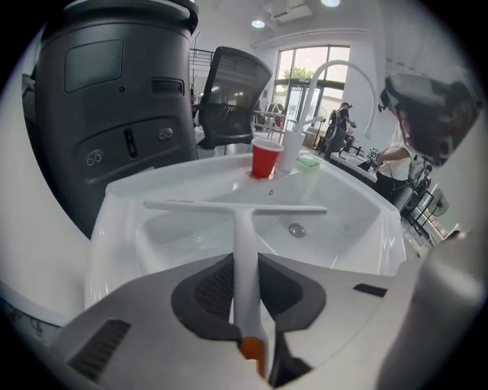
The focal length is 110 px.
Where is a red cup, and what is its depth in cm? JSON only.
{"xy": [267, 151], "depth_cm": 22.5}
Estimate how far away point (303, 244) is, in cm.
31.5
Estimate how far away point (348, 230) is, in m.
0.333
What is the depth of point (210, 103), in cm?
56.3
